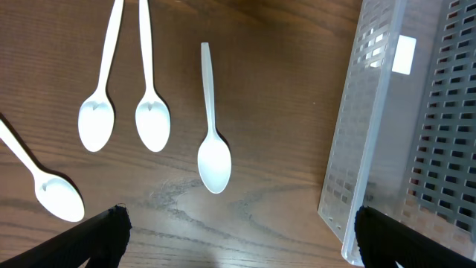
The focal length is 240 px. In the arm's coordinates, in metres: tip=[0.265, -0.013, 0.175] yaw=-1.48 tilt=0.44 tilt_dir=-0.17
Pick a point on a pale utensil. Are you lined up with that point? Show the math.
Pale utensil: at (213, 151)
Going straight down, the gripper lands at: (220, 158)
Gap right in the picture ~ -0.008 m
Gap up in the picture ~ 0.008 m
Picture right, in the arm's axes = (cos(yaw), sin(yaw)) = (cos(-1.48), sin(-1.48)) = (0.091, -0.996)
Picture up, in the arm's axes = (-sin(yaw), cos(yaw)) = (0.996, 0.091)
Move = gap right * picture right + gap up * picture up = -0.008 * (0.091, -0.996) + 0.008 * (0.996, 0.091) = (0.007, 0.009) m
Target = tip + move = (0.265, -0.013) + (0.007, 0.009) = (0.272, -0.004) m
Distance to move = sqrt(0.007**2 + 0.009**2) = 0.011 m
Lined up (within 0.02 m)? 0.011 < 0.02, so yes
